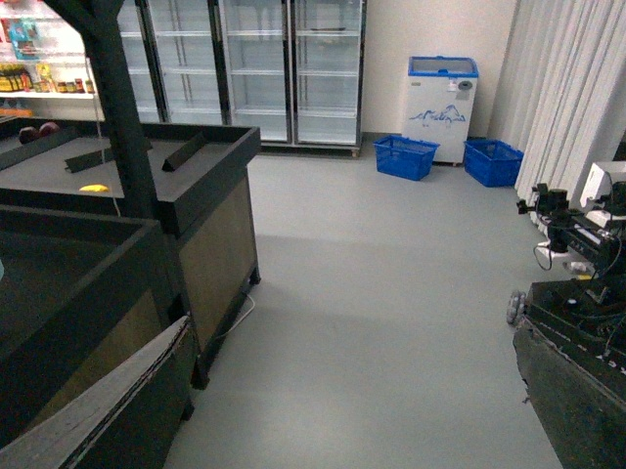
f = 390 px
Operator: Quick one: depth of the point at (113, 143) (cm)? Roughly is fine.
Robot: 81 cm
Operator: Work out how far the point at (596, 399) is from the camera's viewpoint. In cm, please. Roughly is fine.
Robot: 7 cm
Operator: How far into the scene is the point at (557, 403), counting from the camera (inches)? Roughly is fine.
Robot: 3 in
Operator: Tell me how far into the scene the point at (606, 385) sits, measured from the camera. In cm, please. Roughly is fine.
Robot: 7 cm
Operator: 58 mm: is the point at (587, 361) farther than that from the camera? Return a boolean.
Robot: true
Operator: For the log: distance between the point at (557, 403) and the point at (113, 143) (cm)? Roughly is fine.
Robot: 90 cm
